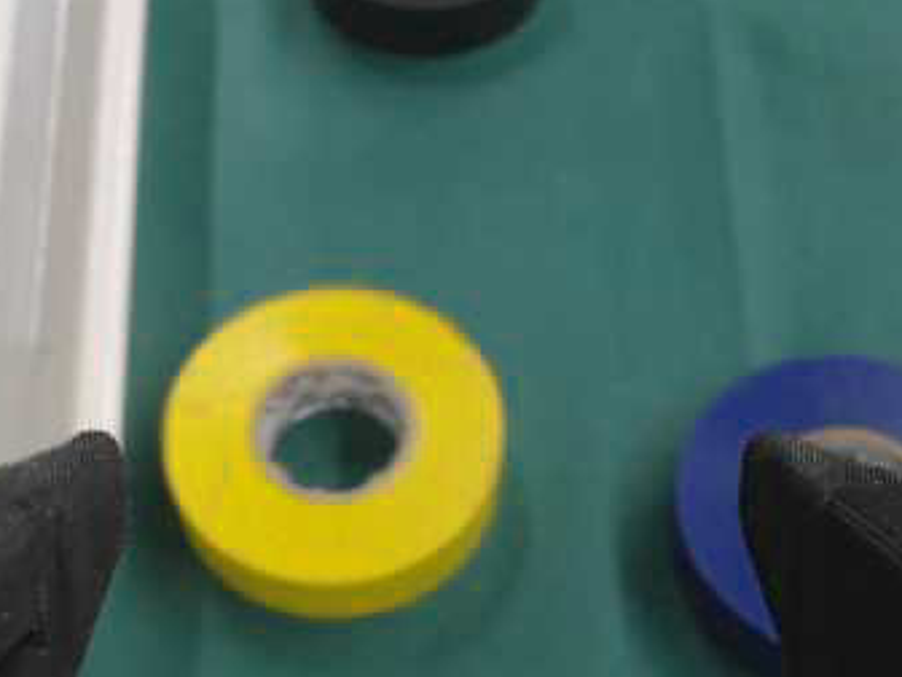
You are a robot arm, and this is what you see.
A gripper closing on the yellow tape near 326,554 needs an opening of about 7.4 cm.
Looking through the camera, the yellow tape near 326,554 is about 36.1 cm away.
